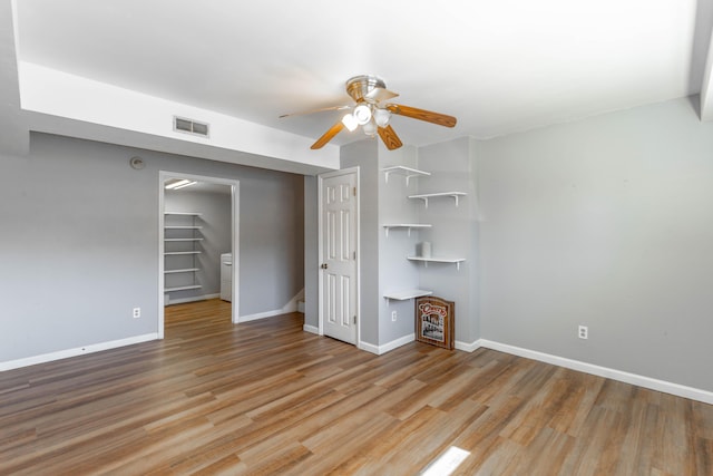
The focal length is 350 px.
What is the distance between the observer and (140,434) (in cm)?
226

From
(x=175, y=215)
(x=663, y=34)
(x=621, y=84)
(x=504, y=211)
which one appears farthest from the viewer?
(x=175, y=215)

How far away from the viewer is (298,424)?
239cm

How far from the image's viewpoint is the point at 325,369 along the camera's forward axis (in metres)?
3.35

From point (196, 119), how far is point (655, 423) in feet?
13.5

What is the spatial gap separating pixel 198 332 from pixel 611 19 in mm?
5022

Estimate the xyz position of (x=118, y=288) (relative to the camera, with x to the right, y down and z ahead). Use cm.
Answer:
(-274, 58, 400)

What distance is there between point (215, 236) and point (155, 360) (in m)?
4.00

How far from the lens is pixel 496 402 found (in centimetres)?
266

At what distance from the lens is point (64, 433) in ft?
7.50

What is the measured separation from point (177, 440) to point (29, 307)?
8.37 ft

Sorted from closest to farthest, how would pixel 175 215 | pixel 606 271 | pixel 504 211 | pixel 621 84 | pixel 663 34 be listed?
pixel 663 34 < pixel 621 84 < pixel 606 271 < pixel 504 211 < pixel 175 215

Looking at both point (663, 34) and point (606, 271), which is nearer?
point (663, 34)

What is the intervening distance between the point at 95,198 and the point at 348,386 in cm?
341

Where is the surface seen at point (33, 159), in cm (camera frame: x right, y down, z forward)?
(-323, -78, 347)

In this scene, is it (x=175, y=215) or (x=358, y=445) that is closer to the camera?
(x=358, y=445)

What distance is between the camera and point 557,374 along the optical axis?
3184 millimetres

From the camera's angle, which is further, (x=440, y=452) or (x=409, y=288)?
(x=409, y=288)

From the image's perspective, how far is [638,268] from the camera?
2.94 metres

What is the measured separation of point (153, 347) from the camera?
13.0 ft

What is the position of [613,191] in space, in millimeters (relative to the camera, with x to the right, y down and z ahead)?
(2261, -412, 3053)

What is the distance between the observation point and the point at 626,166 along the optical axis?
2.99 meters

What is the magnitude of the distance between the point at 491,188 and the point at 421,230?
93 centimetres
